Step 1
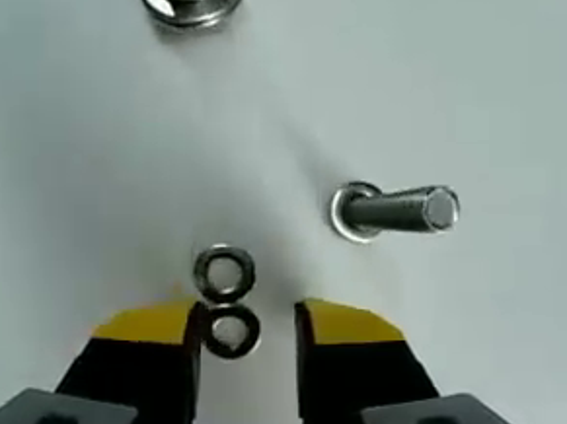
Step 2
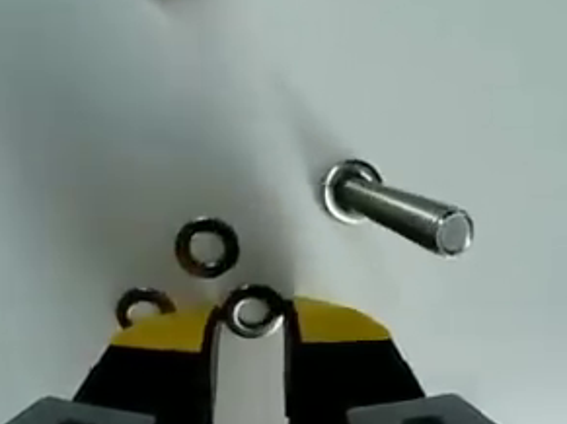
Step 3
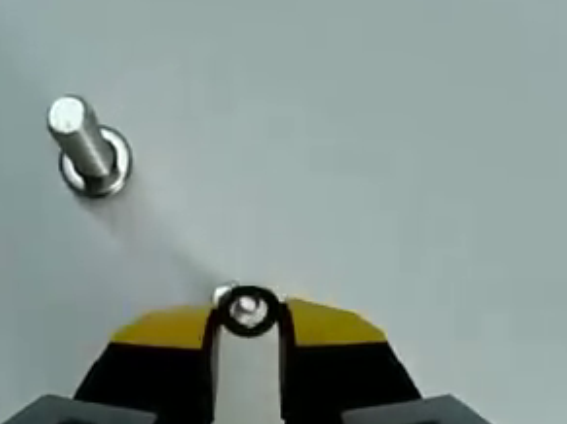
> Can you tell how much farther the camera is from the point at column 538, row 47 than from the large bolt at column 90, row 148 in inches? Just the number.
5.8
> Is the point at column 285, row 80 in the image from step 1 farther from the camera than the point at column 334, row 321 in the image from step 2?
yes
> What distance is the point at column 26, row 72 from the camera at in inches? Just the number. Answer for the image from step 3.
7.9
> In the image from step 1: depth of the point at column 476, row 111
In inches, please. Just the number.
5.7
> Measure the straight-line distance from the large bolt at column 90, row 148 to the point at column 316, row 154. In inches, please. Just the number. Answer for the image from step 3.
4.8
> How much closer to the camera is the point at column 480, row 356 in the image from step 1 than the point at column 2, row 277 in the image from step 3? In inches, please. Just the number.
1.2
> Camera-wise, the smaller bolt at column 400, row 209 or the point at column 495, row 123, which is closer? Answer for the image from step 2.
smaller bolt at column 400, row 209
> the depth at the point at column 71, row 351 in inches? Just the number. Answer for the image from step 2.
4.9
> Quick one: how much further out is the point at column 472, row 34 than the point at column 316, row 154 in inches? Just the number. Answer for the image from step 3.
2.2
